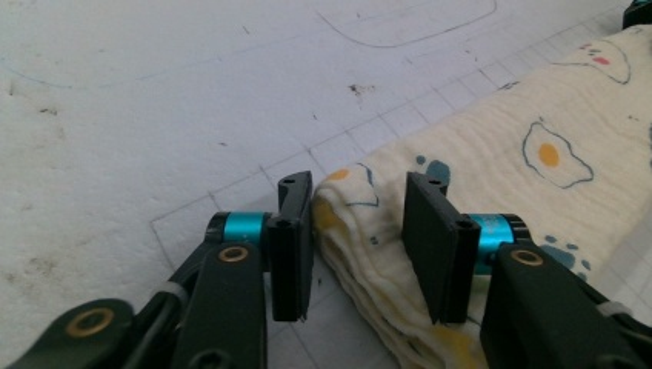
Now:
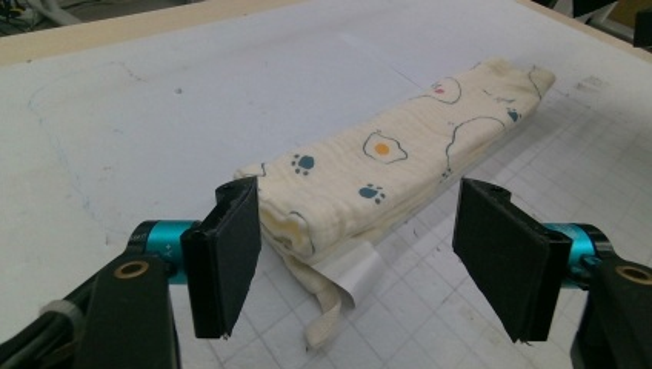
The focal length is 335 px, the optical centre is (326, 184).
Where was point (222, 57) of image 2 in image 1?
out of view
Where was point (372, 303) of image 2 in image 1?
hidden
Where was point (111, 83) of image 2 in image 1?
out of view
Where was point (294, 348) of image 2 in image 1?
hidden
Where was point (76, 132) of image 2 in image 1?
out of view
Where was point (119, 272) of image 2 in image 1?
on the gripper
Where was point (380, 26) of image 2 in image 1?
out of view
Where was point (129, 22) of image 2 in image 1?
out of view
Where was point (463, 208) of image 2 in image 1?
on the gripper
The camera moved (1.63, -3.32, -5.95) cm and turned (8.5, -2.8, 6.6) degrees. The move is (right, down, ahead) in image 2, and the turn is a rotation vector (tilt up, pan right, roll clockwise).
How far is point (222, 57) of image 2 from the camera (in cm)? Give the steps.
Match in image 1: out of view, so can't triangulate
Depth ≈ 30.3 cm
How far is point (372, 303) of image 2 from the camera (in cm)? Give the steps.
Match in image 1: hidden, so can't triangulate
Depth ≈ 17.7 cm
